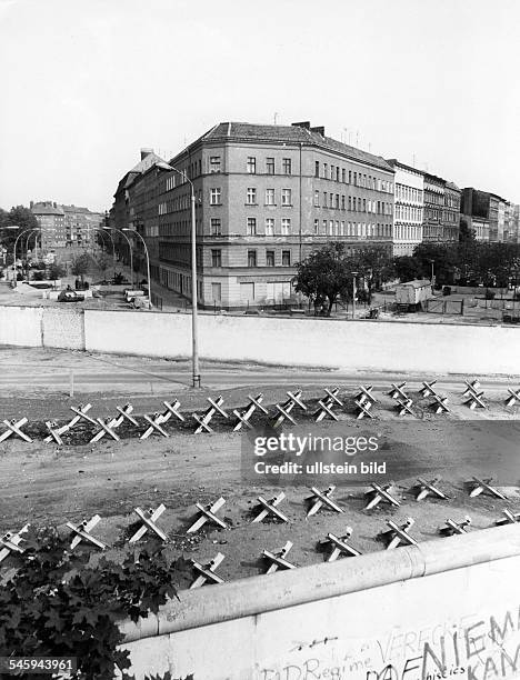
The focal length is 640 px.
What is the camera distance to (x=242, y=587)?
6875 mm

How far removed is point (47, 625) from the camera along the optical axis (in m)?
5.31

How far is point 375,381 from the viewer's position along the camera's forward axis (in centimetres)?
2664

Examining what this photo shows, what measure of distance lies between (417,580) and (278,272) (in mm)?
45048

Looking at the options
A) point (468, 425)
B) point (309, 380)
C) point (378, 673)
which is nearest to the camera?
point (378, 673)

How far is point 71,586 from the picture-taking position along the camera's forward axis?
5.79m

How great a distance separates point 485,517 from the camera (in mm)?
11070

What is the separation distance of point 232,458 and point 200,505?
3077 mm

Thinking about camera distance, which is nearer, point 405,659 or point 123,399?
point 405,659

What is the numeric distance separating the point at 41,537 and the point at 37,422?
863 cm

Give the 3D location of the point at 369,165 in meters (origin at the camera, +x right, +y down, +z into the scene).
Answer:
(11.74, -18.76, 68.62)

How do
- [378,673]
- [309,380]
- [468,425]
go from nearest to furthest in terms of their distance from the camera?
[378,673]
[468,425]
[309,380]

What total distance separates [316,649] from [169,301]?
53.1 meters

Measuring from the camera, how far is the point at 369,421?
15812 millimetres

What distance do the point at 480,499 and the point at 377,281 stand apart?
176ft

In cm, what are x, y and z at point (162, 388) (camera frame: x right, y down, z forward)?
(-375, 186, 2469)

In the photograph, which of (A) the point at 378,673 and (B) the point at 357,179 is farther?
(B) the point at 357,179

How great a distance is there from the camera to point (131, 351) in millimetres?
30828

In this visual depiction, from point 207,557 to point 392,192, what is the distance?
74.8 metres

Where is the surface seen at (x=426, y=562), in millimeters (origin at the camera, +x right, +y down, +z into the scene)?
(1958, 2626, 7543)

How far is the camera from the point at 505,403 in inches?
737

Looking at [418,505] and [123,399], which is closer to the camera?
[418,505]

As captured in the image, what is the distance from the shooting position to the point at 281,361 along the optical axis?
95.7ft
